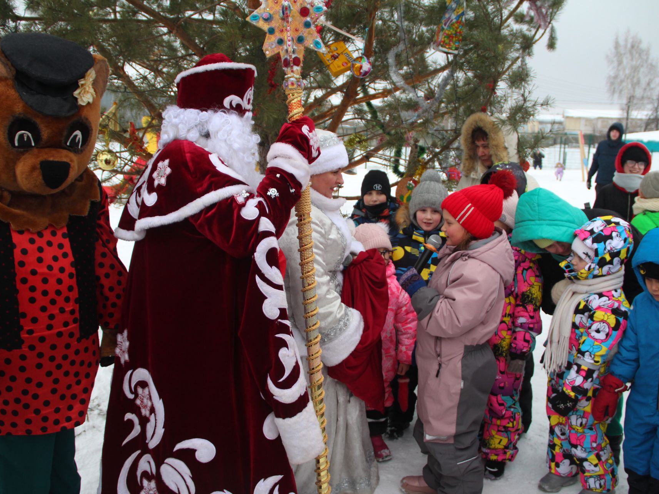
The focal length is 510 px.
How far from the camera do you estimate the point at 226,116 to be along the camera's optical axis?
1874 millimetres

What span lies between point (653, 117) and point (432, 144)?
4251 centimetres

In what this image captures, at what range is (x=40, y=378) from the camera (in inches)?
73.8

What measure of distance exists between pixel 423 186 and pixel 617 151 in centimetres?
572

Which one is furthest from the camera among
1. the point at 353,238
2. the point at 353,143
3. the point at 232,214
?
the point at 353,143

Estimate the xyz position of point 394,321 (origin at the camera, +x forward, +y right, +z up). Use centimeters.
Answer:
(270, 34, -39)

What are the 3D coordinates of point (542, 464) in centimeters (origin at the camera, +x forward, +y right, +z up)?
(292, 121, -124)

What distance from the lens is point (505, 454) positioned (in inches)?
110

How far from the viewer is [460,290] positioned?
2406mm

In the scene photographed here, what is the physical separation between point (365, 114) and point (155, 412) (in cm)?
283

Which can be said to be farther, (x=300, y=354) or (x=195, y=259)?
(x=300, y=354)

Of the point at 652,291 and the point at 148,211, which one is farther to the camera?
the point at 652,291

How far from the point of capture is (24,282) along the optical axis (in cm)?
183

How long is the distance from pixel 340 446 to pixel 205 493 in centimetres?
88

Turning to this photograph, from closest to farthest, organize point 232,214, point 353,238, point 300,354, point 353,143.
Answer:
point 232,214 → point 300,354 → point 353,238 → point 353,143

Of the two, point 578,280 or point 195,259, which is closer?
point 195,259

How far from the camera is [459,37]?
3.23 metres

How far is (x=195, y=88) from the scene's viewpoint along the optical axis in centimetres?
188

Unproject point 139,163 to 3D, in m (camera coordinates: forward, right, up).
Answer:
(3.25, -1.21, 0.53)

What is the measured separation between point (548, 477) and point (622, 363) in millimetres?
801

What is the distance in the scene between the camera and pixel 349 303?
8.03 ft

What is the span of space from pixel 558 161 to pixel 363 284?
3133cm

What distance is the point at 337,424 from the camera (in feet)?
8.29
